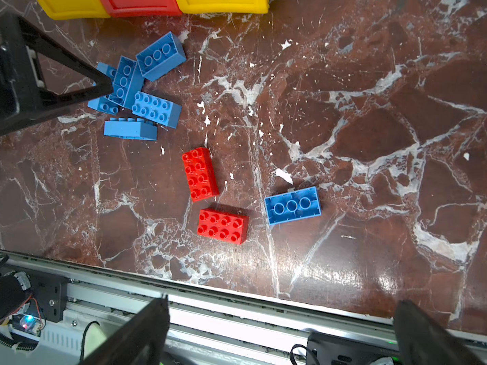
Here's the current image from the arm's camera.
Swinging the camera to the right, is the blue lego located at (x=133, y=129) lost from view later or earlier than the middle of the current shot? earlier
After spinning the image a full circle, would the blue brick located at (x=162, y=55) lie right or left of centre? left
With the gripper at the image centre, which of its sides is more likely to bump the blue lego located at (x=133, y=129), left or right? left
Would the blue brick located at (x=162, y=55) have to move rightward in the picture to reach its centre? yes
